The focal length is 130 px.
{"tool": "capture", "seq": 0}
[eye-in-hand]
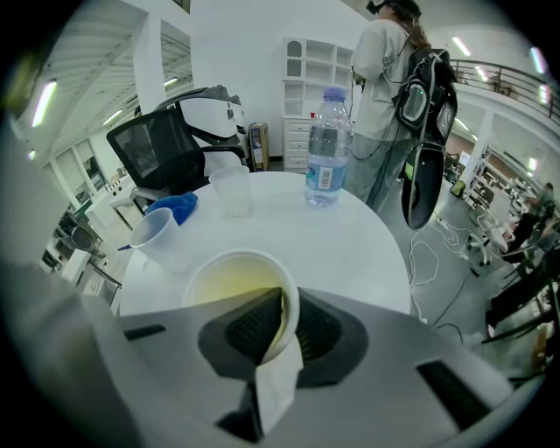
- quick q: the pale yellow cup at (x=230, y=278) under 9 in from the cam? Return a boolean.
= true
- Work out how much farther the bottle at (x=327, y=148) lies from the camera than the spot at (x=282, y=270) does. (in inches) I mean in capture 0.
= 2.8
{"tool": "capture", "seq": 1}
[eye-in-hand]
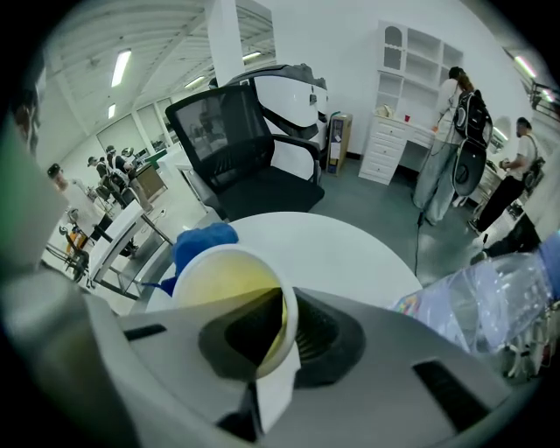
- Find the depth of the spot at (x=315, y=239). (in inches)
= 8.9
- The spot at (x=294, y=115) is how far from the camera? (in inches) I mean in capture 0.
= 61.7
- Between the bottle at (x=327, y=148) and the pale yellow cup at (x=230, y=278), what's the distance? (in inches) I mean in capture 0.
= 8.1
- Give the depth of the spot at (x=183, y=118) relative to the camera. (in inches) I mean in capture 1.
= 16.6
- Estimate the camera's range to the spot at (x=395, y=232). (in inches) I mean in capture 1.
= 38.1
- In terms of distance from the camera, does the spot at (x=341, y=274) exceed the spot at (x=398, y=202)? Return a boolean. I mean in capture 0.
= false
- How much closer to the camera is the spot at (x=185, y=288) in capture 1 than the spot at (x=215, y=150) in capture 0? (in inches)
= 24.4
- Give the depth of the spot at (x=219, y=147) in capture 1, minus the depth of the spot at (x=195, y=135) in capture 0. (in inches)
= -4.9
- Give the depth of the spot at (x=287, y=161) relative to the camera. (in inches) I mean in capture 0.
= 67.0
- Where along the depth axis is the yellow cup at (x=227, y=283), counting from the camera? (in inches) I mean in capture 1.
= 4.8
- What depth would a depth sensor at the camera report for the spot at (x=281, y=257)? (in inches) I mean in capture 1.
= 8.3
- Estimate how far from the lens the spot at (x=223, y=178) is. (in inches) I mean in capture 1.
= 26.3
